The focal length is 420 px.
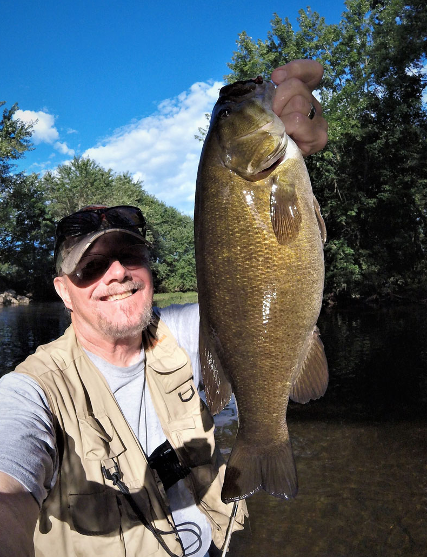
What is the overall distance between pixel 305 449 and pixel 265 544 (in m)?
2.43

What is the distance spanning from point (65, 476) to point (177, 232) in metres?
58.3

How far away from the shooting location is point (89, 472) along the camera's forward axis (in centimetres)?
228

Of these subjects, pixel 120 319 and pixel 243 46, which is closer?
pixel 120 319

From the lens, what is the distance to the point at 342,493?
19.1 ft

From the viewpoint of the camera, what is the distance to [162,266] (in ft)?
170

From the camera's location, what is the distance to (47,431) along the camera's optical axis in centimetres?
208

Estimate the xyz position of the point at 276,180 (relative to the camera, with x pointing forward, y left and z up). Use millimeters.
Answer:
(1826, -276, 430)

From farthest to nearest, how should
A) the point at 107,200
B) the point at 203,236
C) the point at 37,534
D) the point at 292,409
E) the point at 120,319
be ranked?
the point at 107,200 → the point at 292,409 → the point at 120,319 → the point at 37,534 → the point at 203,236

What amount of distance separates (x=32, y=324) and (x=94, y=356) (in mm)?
22343

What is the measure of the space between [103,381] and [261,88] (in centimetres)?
188

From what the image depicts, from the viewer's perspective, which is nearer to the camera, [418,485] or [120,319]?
[120,319]

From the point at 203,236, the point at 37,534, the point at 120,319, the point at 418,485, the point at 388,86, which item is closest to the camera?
the point at 203,236

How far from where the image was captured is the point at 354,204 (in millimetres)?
26758

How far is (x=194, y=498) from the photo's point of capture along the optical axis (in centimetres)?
266

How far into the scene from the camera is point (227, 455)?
6739mm

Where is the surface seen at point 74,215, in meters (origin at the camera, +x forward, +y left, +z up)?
(2.98, 1.00, 0.45)

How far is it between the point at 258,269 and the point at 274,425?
2.41 feet

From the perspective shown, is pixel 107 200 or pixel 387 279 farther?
pixel 107 200

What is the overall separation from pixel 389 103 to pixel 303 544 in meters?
25.4

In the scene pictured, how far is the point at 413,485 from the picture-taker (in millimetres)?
5926

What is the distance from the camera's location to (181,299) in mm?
38054

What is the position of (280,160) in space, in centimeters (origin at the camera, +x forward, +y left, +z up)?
(186, -30, 53)
